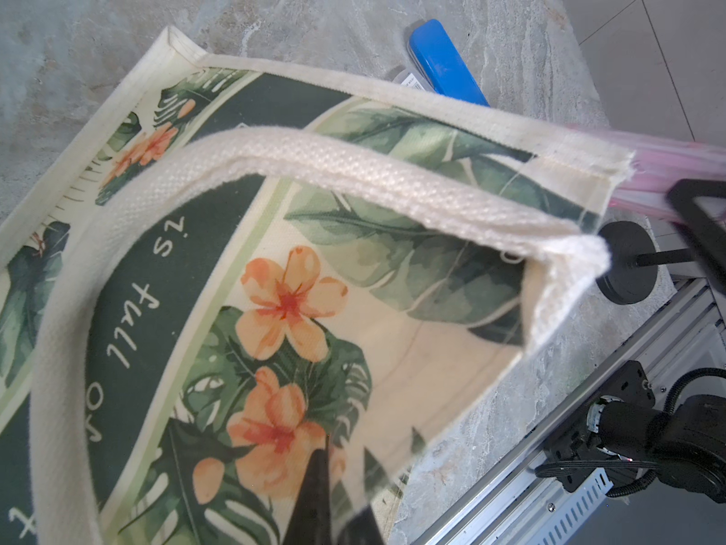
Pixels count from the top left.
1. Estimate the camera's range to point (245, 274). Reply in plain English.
Point (245, 274) lies at roughly 13.5 centimeters from the camera.
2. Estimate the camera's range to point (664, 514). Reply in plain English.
Point (664, 514) lies at roughly 47.8 centimeters from the camera.
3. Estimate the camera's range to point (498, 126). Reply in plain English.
Point (498, 126) lies at roughly 12.7 centimeters from the camera.
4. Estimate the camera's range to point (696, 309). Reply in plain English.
Point (696, 309) lies at roughly 54.1 centimeters from the camera.
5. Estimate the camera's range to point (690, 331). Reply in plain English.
Point (690, 331) lies at roughly 53.2 centimeters from the camera.
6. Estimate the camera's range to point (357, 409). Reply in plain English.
Point (357, 409) lies at roughly 10.2 centimeters from the camera.
